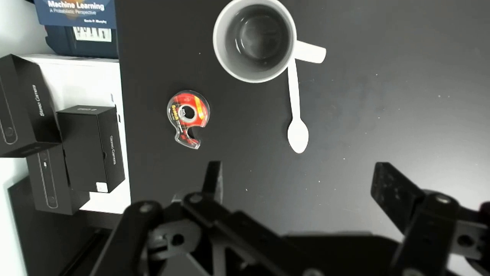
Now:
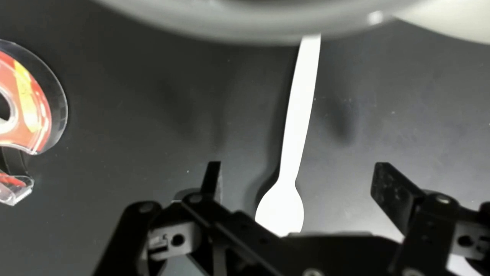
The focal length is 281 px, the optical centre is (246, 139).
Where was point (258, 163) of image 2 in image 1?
[284, 114]
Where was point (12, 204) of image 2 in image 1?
[196, 148]
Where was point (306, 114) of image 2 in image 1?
[297, 90]
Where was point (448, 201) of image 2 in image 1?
on the gripper
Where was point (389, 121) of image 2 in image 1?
[332, 85]
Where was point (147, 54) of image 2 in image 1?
[234, 83]
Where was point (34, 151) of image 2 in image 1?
[203, 126]
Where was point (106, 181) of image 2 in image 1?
[226, 135]
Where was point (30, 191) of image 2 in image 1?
[199, 145]
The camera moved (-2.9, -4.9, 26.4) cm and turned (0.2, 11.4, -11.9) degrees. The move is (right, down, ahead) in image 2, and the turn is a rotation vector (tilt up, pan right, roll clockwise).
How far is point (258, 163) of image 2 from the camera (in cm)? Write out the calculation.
Same point in image 1: (284, 114)
Lens distortion: small
Corrected for the turn = (284, 114) rotated by (-0.2, -11.4, 11.9) degrees = (232, 118)
Disparity in y = 118 - 163 = -45 px
Pixels from centre = 118 - 139 = -21 px
Depth = (focal length * move down - pixels from centre * move ahead) / disparity = (281 * (-4.9) - (-21) * 26.4) / (-45) = (-1376.9 - (-554.4)) / (-45) = -822.5 / (-45) = 18.3 cm
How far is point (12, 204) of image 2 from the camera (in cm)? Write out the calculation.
Same point in image 1: (196, 148)
Lens distortion: small
Corrected for the turn = (196, 148) rotated by (-0.2, -11.4, 11.9) degrees = (135, 132)
Disparity in x = 135 - 12 = 123 px
Pixels from centre = 135 - 246 = -111 px
Depth = (focal length * move right - pixels from centre * move ahead) / disparity = (281 * (-2.9) - (-111) * 26.4) / 123 = (-814.9 - (-2930.4)) / 123 = 2115.5 / 123 = 17.2 cm
